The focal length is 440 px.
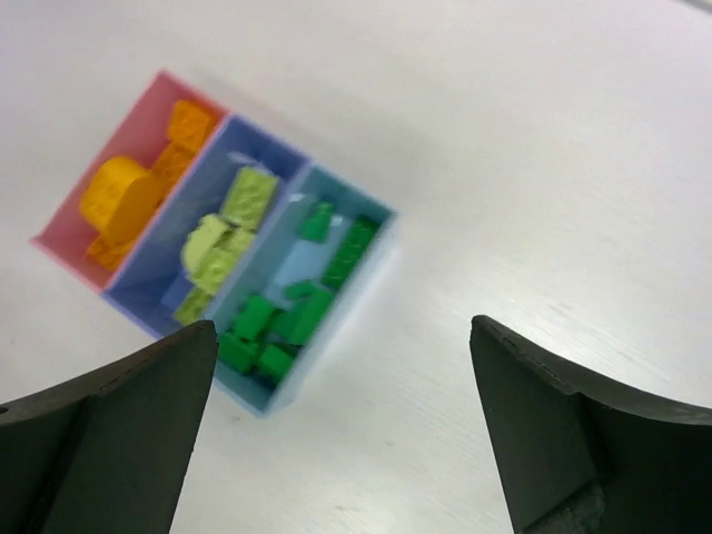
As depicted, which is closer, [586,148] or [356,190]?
[356,190]

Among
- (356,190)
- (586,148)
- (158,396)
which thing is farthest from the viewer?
(586,148)

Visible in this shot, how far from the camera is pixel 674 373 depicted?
332 mm

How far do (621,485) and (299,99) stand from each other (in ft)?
1.29

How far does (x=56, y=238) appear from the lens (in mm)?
343

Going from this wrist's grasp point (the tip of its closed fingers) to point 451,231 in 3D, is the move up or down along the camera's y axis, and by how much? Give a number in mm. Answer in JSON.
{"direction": "up", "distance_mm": 51}

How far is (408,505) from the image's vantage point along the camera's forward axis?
0.34 meters

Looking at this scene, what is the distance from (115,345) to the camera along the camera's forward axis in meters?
0.38

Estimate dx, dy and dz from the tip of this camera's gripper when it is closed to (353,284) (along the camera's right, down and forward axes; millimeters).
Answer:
(2, -10, 145)

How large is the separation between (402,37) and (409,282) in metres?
0.23

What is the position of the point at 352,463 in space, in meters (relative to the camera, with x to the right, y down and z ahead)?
(-0.005, 0.152, 0.345)

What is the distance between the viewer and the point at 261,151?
0.35 meters

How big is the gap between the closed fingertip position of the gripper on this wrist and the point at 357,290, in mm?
178

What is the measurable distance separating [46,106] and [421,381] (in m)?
0.44

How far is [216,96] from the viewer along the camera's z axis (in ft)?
1.34

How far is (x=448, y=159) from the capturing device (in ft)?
1.23

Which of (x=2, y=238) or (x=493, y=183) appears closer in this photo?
(x=493, y=183)

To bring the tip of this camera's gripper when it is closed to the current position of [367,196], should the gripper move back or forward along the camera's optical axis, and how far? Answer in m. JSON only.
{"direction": "forward", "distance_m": 0.156}

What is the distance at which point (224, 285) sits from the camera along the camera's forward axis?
30.6cm

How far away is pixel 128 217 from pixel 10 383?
0.19m

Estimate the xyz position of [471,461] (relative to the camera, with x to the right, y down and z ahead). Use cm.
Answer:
(8.7, 14.7, 33.6)

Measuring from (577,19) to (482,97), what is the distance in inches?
4.41

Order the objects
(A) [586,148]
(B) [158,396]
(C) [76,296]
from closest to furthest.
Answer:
(B) [158,396]
(A) [586,148]
(C) [76,296]

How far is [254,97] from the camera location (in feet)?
1.32

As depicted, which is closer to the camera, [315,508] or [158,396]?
[158,396]

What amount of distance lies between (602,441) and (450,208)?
312 millimetres

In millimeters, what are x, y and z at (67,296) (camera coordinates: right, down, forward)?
(-261, 24, 391)
